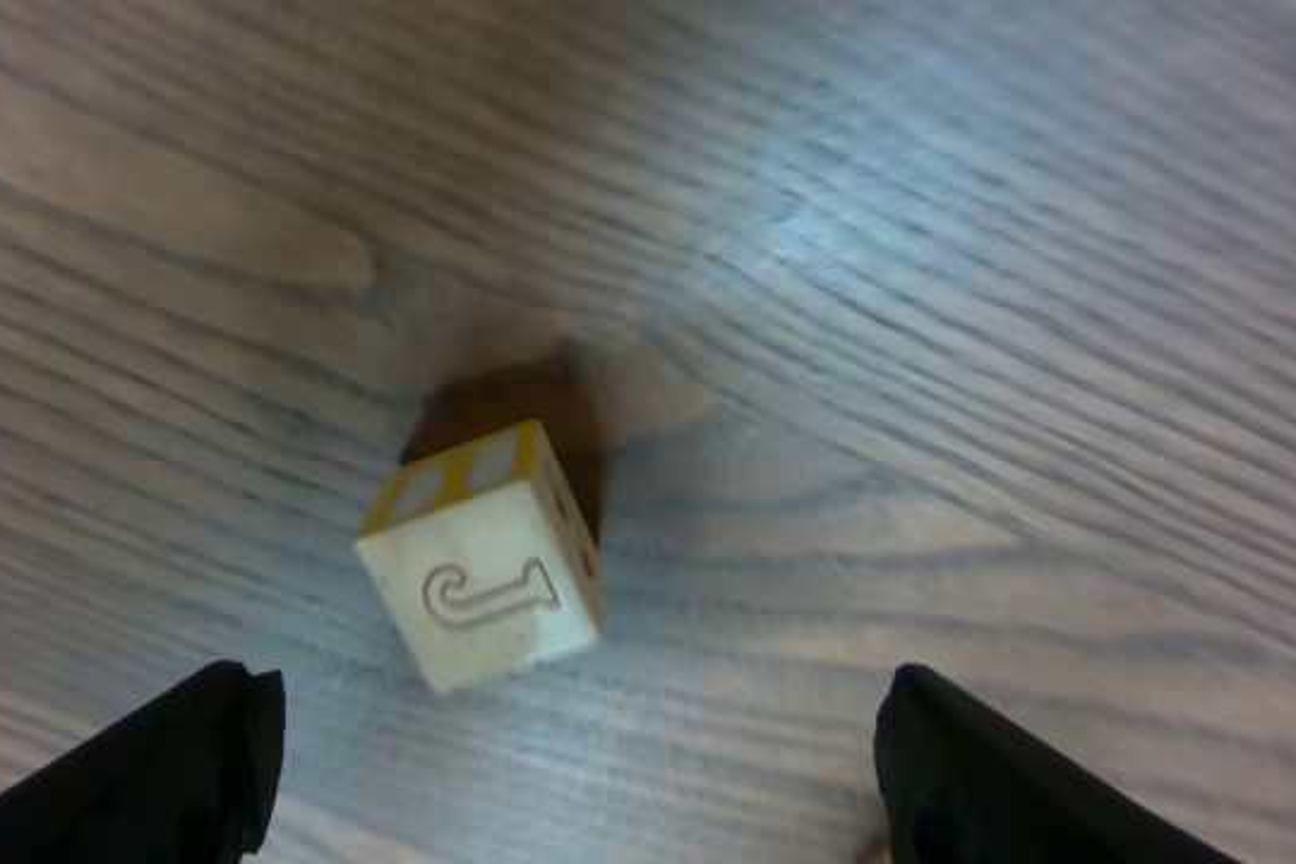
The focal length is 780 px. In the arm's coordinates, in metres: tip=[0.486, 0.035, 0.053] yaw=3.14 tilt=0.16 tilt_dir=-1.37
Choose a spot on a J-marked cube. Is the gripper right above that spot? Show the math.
J-marked cube: pixel (478, 550)
Spot straight below the gripper: (553, 602)
Offset right in the image ~ -0.011 m
Offset up in the image ~ 0.009 m
Image right, in the arm's axes = (cos(yaw), sin(yaw)) = (cos(3.14), sin(3.14)) = (-1.000, 0.002)
Image up, in the arm's axes = (-sin(yaw), cos(yaw)) = (-0.002, -1.000)
Move = offset right * image right + offset up * image up = -0.011 * (-1.000, 0.002) + 0.009 * (-0.002, -1.000) = (0.011, -0.009) m
New position = tip + move = (0.486, 0.035) + (0.011, -0.009) = (0.497, 0.026) m
Distance to move = sqrt(0.011**2 + (-0.009)**2) = 0.014 m
Lined up (within 0.02 m)? 0.014 < 0.02, so yes
